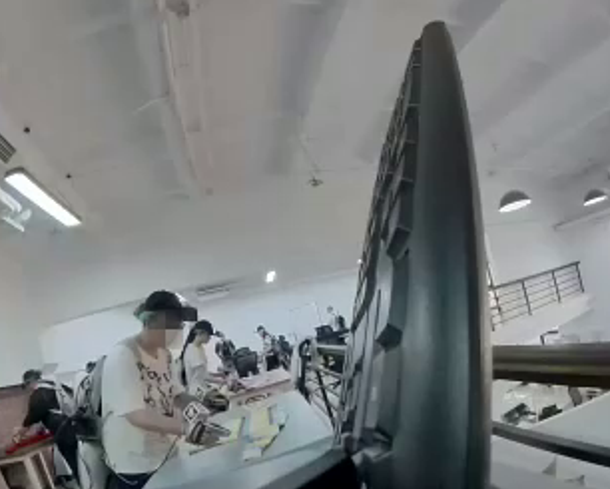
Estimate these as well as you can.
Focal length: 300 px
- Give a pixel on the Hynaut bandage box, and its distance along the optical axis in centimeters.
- The camera can't see the Hynaut bandage box from here.
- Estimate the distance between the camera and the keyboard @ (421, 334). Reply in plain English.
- The scene depth at the keyboard @ (421, 334) is 8 centimeters.
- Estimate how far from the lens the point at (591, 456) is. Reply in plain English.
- The camera sees the point at (591, 456) at a depth of 32 centimeters.
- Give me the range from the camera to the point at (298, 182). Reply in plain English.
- In camera coordinates, the point at (298, 182) has a depth of 472 centimeters.
